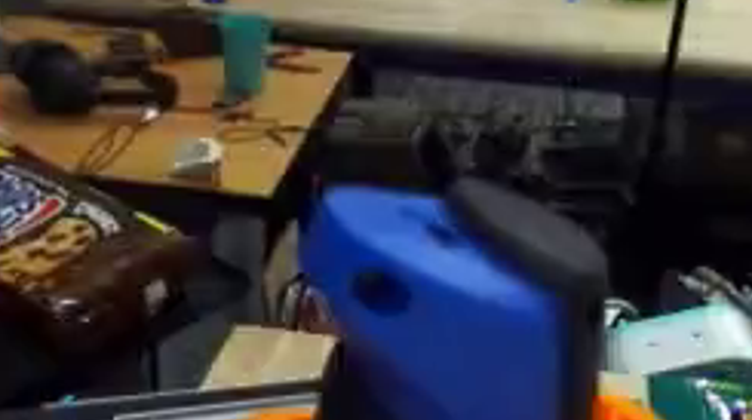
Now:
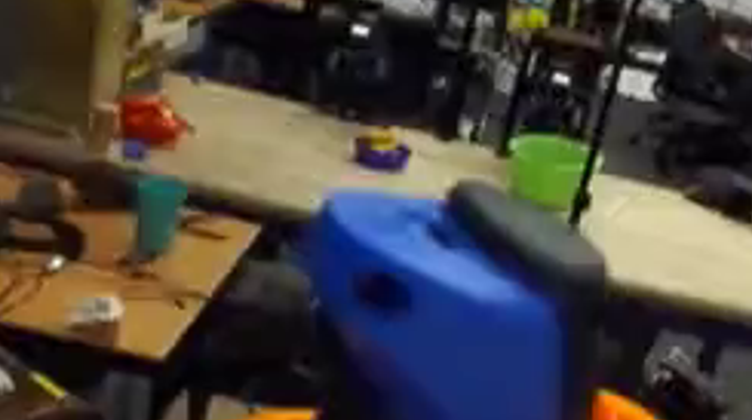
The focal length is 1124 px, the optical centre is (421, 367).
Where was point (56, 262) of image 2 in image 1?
[151, 112]
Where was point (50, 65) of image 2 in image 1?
out of view
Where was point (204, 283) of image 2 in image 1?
[301, 117]
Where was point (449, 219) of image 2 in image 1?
on the gripper
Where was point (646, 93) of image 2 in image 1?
out of view
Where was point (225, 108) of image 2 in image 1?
out of view
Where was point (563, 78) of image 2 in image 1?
out of view
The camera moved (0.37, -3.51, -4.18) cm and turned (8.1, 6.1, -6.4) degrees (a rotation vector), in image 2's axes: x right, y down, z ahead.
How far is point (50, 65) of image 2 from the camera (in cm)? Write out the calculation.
Same point in image 1: out of view, so can't triangulate
Depth ~ 233.8 cm
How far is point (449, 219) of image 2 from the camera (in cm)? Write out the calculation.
Same point in image 1: it moves with the camera, so can't triangulate
Depth ~ 16.4 cm
